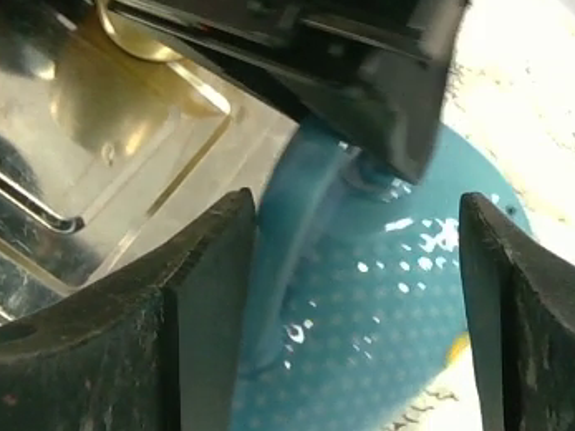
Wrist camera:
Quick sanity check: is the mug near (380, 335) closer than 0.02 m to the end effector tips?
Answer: No
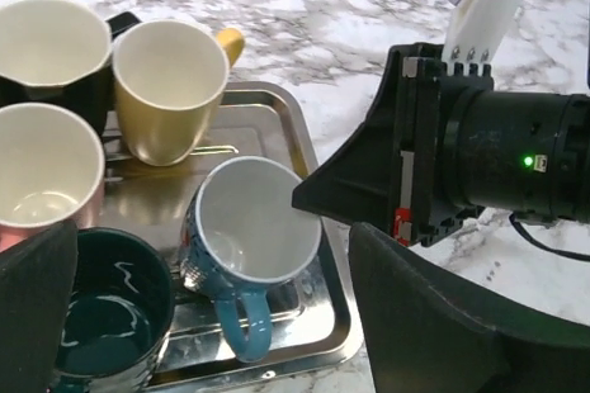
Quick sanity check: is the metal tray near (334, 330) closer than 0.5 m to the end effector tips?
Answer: Yes
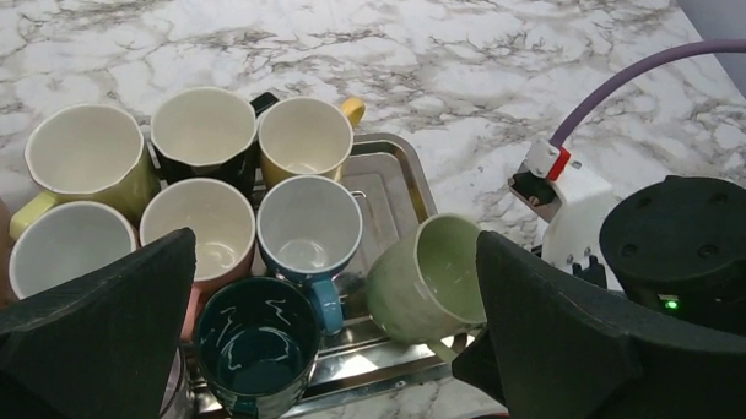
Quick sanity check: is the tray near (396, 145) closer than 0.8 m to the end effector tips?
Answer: Yes
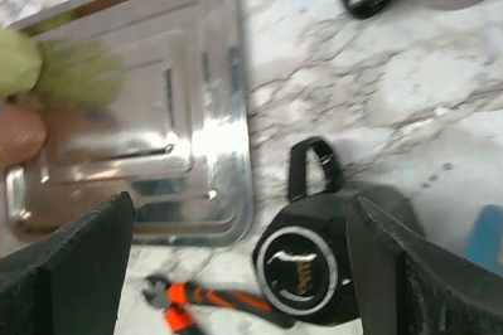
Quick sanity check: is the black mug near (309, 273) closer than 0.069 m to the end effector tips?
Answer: No
